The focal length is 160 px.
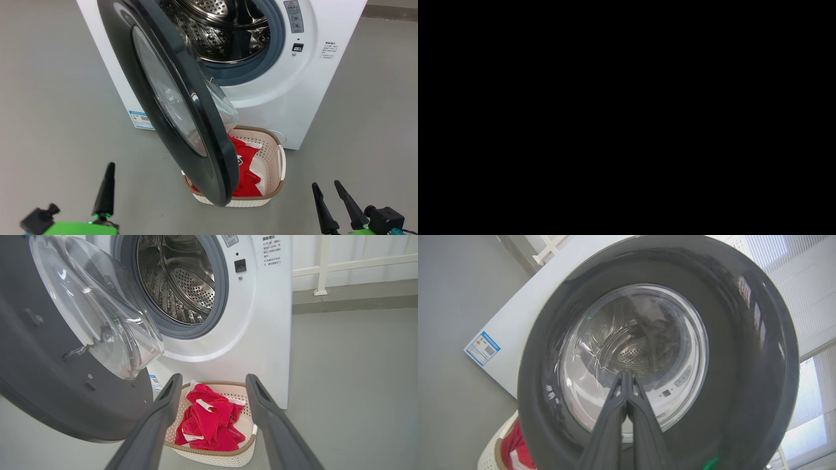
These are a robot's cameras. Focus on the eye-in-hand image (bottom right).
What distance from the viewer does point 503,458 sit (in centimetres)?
40.1

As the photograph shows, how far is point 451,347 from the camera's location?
44.9cm

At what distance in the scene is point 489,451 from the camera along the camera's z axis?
1.325 ft
